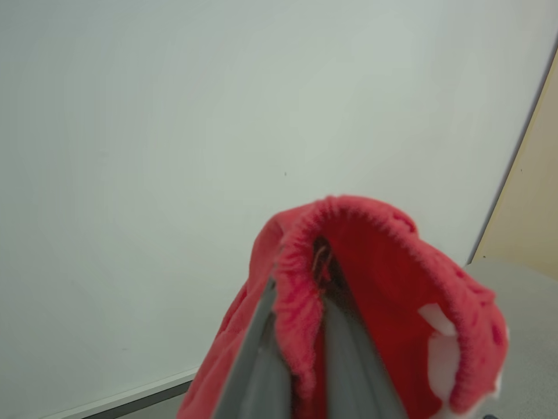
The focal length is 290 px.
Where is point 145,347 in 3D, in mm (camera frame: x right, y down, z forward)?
(-301, 309, 632)

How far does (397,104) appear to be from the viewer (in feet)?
2.629

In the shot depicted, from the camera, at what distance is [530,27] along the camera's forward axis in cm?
98.8

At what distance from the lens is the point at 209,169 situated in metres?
0.582

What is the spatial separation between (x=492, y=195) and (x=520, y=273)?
1.747ft

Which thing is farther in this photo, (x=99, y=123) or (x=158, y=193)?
(x=158, y=193)

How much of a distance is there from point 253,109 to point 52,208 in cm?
39.1

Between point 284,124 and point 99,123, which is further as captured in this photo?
point 284,124

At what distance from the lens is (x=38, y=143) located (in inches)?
16.80

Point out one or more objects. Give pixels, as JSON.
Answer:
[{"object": "gathered red clothing", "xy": [392, 280]}]

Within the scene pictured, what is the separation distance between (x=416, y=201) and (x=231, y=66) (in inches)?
31.27

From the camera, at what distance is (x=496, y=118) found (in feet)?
3.594

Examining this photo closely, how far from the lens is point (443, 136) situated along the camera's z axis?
0.957 metres

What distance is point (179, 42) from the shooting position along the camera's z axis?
19.03 inches

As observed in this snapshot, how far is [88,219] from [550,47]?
168.9cm

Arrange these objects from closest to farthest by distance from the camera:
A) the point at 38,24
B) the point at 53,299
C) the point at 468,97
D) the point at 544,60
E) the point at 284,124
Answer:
the point at 38,24 → the point at 53,299 → the point at 284,124 → the point at 468,97 → the point at 544,60

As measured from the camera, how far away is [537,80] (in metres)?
1.102

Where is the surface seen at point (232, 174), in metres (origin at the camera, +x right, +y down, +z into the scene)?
(-0.097, -0.073, 0.613)
